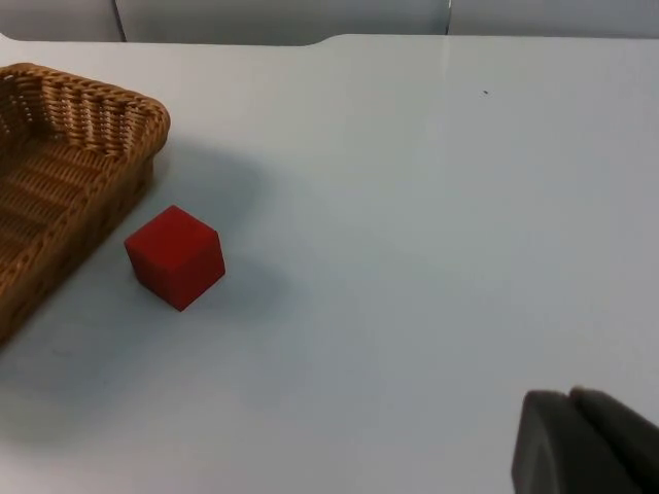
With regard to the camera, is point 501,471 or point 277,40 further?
point 277,40

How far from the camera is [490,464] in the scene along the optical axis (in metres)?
0.397

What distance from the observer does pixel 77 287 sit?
0.498m

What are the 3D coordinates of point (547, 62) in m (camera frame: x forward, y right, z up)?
(0.709, 0.245, 0.228)

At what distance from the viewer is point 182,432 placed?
0.414 meters

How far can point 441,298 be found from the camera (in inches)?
19.13

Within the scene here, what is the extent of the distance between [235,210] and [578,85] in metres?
0.397

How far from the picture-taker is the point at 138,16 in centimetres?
78.8

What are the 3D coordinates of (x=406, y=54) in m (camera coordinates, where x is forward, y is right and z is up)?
(0.725, 0.089, 0.243)

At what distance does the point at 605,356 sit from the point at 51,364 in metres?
0.394

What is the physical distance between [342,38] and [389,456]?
52.3 cm

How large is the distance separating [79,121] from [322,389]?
0.353 m

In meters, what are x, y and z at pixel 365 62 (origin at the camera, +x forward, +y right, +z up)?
(0.714, 0.042, 0.230)

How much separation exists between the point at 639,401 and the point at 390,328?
0.174m

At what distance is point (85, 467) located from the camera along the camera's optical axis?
39.9cm

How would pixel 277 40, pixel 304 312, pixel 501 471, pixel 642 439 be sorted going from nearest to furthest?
pixel 642 439, pixel 501 471, pixel 304 312, pixel 277 40

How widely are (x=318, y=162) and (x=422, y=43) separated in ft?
0.802

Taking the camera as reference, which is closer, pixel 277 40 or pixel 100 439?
pixel 100 439

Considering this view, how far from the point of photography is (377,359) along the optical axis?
45.0 cm

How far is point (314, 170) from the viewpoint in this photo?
59.0 centimetres

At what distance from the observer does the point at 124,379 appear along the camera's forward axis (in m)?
0.442

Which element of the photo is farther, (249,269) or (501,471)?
(249,269)

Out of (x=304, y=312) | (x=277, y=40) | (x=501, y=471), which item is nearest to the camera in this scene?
(x=501, y=471)
